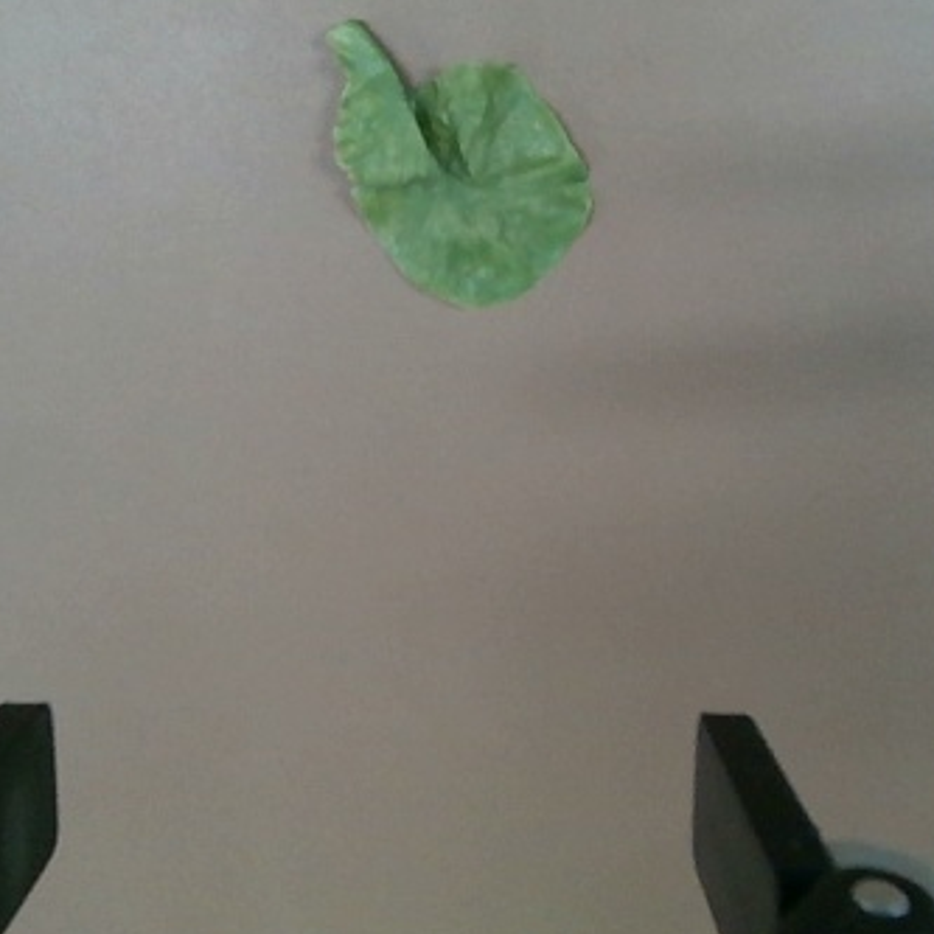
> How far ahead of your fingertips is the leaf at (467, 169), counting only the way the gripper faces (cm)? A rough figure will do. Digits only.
36
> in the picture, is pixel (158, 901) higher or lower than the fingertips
lower
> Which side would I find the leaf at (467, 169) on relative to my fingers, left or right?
right
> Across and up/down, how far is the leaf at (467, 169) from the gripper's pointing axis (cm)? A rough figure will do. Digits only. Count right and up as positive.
[2, 12]
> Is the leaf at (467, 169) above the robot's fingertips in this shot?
yes
